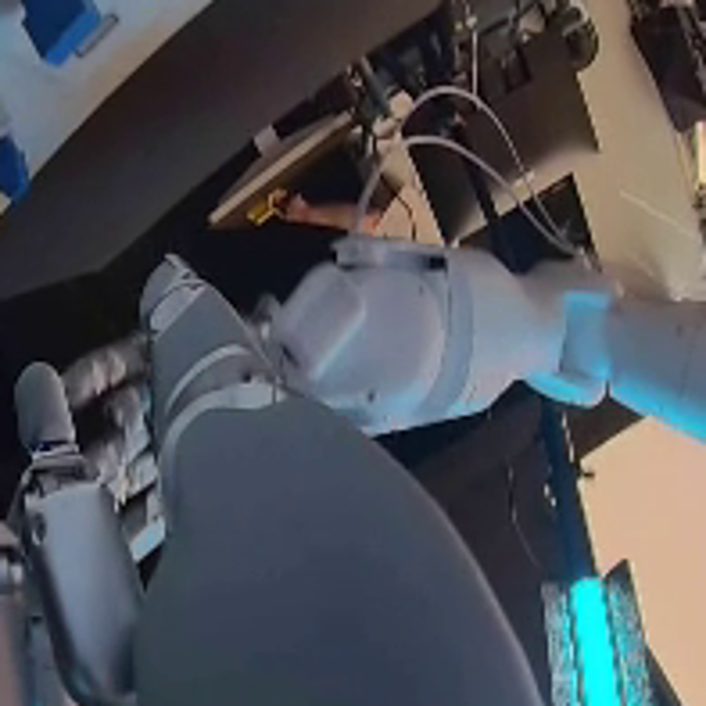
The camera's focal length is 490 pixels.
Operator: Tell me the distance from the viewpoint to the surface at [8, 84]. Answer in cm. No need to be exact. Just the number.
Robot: 17
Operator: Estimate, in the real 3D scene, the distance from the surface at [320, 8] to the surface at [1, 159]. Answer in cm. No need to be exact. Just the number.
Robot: 28
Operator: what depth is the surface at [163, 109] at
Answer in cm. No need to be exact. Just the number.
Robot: 35
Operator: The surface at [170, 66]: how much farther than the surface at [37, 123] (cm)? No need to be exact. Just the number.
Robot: 8
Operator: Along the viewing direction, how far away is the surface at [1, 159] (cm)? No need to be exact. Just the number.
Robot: 20
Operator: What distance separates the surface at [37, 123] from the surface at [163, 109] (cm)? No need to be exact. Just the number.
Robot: 15
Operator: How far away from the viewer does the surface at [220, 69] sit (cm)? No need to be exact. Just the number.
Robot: 36
